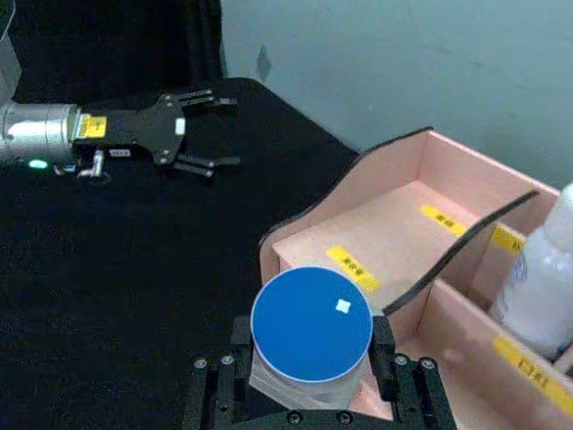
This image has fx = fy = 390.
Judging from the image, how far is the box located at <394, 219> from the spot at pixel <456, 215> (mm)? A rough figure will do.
58 mm
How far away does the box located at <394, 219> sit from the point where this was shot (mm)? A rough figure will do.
338 mm
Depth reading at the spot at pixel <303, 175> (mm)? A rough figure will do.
547 mm
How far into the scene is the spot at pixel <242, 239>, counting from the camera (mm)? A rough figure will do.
443 mm
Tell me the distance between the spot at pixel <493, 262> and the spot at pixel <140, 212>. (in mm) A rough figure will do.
392 mm
